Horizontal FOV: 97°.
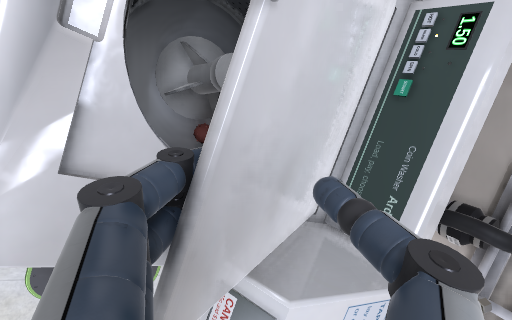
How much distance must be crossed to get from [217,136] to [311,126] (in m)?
0.137

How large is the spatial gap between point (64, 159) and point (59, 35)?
0.139 meters

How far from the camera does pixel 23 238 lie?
0.270 meters

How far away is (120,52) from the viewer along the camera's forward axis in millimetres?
275

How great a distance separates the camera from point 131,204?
68 millimetres

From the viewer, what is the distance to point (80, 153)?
282 mm

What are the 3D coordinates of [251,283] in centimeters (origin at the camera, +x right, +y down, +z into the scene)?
(-0.5, 12.6, 23.0)

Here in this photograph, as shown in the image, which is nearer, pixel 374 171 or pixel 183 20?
pixel 374 171

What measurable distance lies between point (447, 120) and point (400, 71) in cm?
13.5

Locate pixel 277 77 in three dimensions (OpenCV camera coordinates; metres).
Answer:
(0.011, -0.042, 0.114)

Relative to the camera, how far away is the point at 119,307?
4.1cm

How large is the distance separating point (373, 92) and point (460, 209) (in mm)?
343

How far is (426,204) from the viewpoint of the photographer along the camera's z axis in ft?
1.341

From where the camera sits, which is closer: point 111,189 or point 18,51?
point 111,189

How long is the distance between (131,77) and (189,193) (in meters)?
0.712

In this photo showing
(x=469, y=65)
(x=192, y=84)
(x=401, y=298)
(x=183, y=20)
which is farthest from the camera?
(x=183, y=20)

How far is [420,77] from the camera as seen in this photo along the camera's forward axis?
441 millimetres

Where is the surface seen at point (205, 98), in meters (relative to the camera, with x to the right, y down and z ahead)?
(-0.165, -0.201, 0.738)

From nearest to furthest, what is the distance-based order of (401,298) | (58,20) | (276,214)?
(401,298)
(276,214)
(58,20)

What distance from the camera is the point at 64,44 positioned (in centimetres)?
24.4

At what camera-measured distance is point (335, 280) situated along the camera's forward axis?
286 mm

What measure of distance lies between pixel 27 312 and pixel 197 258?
1.613 m
